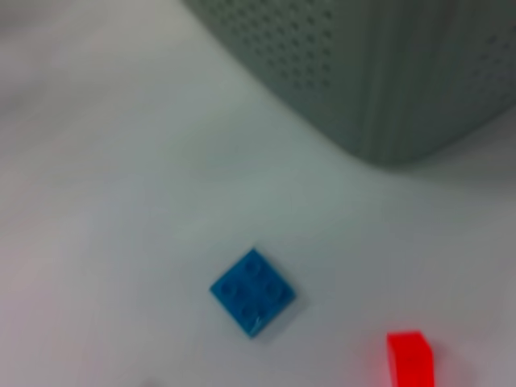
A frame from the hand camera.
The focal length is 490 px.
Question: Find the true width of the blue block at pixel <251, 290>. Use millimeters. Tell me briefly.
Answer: Somewhere near 31 millimeters.

